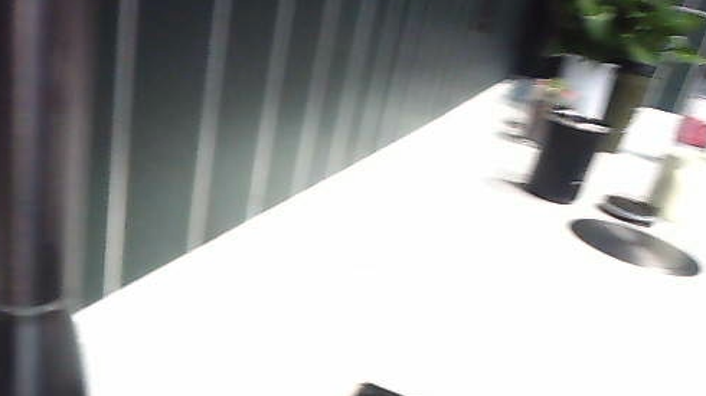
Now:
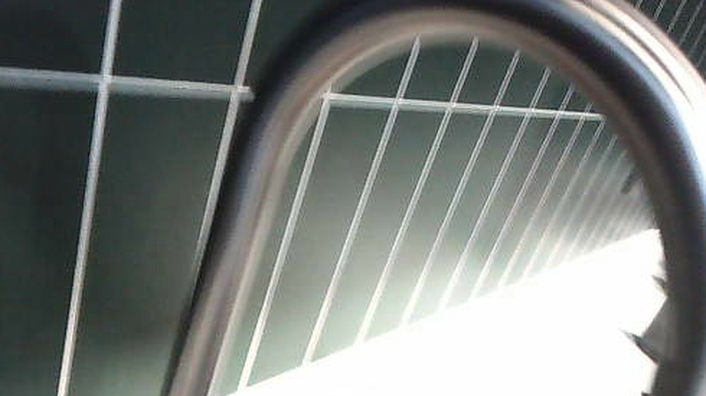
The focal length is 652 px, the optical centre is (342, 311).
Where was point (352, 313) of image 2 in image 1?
[238, 166]
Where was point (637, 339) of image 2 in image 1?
[521, 185]
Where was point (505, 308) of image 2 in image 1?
[393, 169]
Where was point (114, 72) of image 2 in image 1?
out of view
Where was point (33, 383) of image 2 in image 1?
out of view
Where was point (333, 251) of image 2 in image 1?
[197, 49]
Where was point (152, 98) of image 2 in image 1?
out of view
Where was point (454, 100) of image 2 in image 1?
out of view
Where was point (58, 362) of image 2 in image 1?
out of view
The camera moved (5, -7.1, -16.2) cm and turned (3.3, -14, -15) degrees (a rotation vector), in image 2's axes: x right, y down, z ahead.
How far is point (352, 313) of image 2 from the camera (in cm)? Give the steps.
Same point in image 1: (238, 166)
Lens distortion: small
Without the rotation = (238, 166) rotated by (-3.3, 14, 15) degrees = (432, 204)
Parallax in y = 204 - 313 = -109 px
Pixels from centre = 204 - 311 = -107 px
Depth = (focal length * move down - pixels from centre * move ahead) / parallax = (652 * (-7.1) - (-107) * (-16.2)) / (-109) = (-4629.2 - 1733.4) / (-109) = -6362.6 / (-109) = 58.4 cm
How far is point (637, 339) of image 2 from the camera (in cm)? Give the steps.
Same point in image 1: (521, 185)
Lens distortion: small
Without the rotation = (521, 185) rotated by (-3.3, 14, 15) degrees = (730, 289)
Parallax in x = 730 - 637 = 93 px
Pixels from centre = 730 - 342 = 388 px
Depth = (focal length * move right - pixels from centre * move ahead) / parallax = (652 * 5 - 388 * (-16.2)) / 93 = (3260 - (-6285.6)) / 93 = 9545.6 / 93 = 102.6 cm
